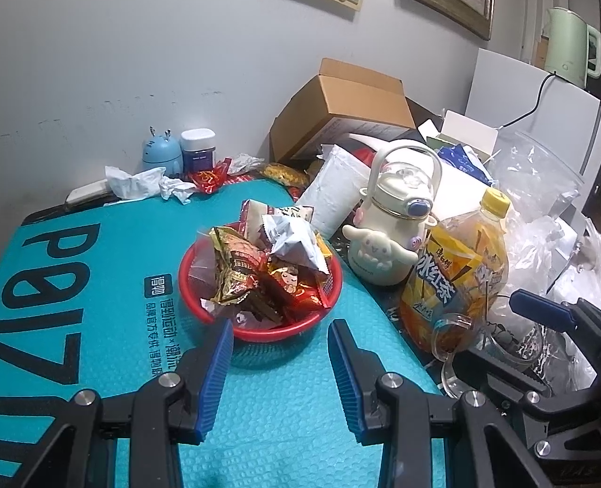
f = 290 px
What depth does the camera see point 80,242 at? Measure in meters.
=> It's roughly 0.380 meters from the lens.
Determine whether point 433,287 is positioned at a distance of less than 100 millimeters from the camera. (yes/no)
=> no
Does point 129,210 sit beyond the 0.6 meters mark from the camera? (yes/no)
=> no
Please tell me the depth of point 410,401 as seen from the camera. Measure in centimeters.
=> About 6.8 centimeters from the camera.
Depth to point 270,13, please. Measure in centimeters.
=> Approximately 47.2 centimeters.
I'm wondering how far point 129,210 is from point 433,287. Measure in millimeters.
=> 501 millimeters or so.
